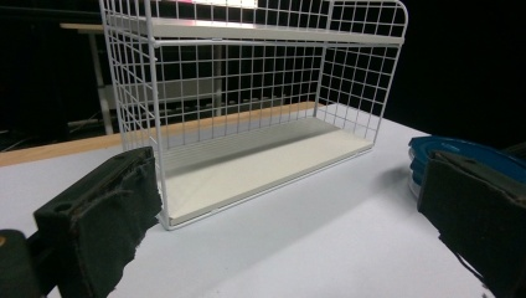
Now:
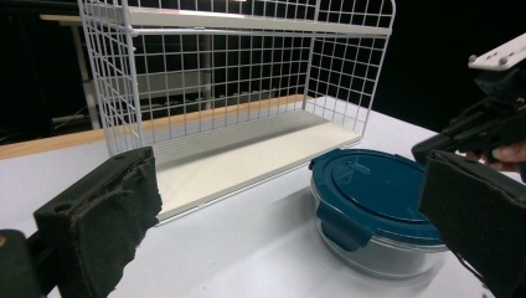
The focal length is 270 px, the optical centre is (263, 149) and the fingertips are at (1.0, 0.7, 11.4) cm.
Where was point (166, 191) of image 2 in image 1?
[180, 197]
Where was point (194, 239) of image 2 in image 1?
[206, 244]
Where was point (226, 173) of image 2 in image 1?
[238, 179]
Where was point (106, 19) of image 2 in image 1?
[128, 30]
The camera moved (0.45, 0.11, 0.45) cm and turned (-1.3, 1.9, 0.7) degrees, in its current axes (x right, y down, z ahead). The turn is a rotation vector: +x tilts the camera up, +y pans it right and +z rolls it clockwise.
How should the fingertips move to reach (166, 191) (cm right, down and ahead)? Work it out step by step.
Same point in image 1: (180, 197)
Lens distortion: small
With the camera's turn undone = (180, 197) rotated by (1.3, -1.9, -0.7) degrees = (171, 192)
Shift in x = 171 - 166 = 5 px, too small to triangulate
Depth by eye ≈ 31.1 cm
Right of the camera = (x - centre x) · depth / focal length = (166 - 263) · 31.1 / 270 = -11.2 cm
Down from the camera = (y - centre y) · depth / focal length = (191 - 149) · 31.1 / 270 = 4.8 cm
Offset = (right, down, depth) - fingertips = (-11.2, 4.8, 31.1) - (1.0, 0.7, 11.4) = (-12.2, 4.1, 19.7) cm
Between the fingers? no
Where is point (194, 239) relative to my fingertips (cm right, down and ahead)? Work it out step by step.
Same point in image 1: (206, 244)
Lens distortion: small
With the camera's turn undone = (206, 244) rotated by (1.3, -1.9, -0.7) degrees = (198, 239)
Shift in x = 198 - 194 = 4 px, too small to triangulate
Depth by eye ≈ 27.1 cm
Right of the camera = (x - centre x) · depth / focal length = (194 - 263) · 27.1 / 270 = -6.9 cm
Down from the camera = (y - centre y) · depth / focal length = (239 - 149) · 27.1 / 270 = 9.0 cm
Offset = (right, down, depth) - fingertips = (-6.9, 9.0, 27.1) - (1.0, 0.7, 11.4) = (-7.9, 8.3, 15.7) cm
Between the fingers? no
